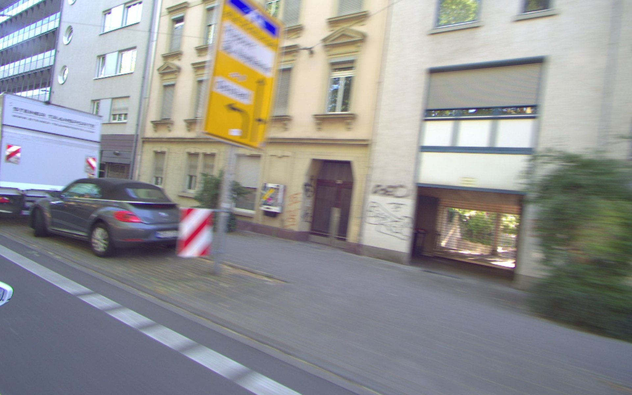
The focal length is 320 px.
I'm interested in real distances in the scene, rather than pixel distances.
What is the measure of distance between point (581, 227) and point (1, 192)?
12.6m

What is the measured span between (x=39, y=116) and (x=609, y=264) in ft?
44.3

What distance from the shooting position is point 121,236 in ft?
19.8

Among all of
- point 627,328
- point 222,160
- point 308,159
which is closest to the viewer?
point 627,328

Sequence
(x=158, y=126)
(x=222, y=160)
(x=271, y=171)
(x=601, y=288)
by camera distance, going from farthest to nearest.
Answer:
(x=158, y=126) > (x=222, y=160) > (x=271, y=171) > (x=601, y=288)

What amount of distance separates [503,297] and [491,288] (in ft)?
3.00

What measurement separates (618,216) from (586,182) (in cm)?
76

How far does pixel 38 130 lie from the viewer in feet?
27.2

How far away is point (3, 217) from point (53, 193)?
448cm

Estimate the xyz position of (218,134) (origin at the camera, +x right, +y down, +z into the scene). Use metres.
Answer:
(-1.68, -1.17, 5.47)

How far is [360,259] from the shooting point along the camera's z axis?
31.9 feet

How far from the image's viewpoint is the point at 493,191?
343 inches

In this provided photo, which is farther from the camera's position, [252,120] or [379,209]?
[379,209]

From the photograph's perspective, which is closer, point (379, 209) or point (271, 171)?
point (379, 209)

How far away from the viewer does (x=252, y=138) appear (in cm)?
606

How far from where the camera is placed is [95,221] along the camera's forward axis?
252 inches

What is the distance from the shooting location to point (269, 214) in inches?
489

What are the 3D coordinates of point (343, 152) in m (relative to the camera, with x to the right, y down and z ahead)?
(0.90, -1.79, 11.15)

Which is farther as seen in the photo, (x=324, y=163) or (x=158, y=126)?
(x=158, y=126)

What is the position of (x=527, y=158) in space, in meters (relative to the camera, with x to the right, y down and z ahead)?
(5.44, -1.19, 8.41)

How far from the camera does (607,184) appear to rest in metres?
5.72

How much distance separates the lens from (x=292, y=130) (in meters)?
12.4

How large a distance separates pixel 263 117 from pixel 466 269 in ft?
27.8
